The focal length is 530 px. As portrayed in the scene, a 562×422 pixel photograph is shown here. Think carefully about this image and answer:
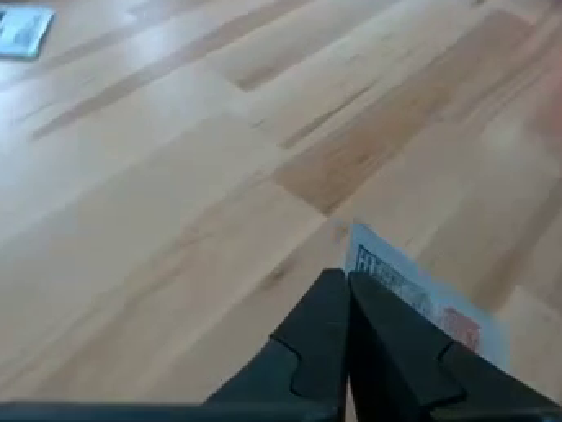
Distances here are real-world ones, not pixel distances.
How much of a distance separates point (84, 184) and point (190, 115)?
0.233 feet

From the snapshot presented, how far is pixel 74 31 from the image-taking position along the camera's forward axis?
1.090ft

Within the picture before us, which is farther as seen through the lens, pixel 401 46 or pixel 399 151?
pixel 401 46

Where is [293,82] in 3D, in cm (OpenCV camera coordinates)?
(0.8, -7.9, 32.4)

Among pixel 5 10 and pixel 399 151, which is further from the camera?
pixel 5 10

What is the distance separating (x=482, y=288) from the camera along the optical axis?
0.782ft

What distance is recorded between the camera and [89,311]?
0.690ft

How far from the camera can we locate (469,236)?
25.9 cm

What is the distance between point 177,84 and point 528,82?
23.8cm

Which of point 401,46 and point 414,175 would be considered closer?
point 414,175

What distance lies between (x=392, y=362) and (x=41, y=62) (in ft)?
0.985

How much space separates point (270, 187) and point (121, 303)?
0.300ft

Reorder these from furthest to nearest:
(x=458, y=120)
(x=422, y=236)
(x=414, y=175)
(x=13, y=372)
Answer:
(x=458, y=120)
(x=414, y=175)
(x=422, y=236)
(x=13, y=372)

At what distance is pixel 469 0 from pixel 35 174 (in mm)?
361

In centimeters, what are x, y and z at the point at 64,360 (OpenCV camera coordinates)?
(-7.9, 5.5, 19.6)

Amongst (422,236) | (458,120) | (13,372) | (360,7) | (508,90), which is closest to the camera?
(13,372)

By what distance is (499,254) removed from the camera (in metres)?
0.253

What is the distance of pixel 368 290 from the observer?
0.313 feet

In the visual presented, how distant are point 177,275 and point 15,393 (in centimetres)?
7.2

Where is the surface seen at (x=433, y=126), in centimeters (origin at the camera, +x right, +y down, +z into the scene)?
(9.2, -5.0, 31.2)

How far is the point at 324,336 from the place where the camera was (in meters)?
0.076

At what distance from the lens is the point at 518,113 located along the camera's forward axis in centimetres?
33.2

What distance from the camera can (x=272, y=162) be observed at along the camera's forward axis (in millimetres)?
276
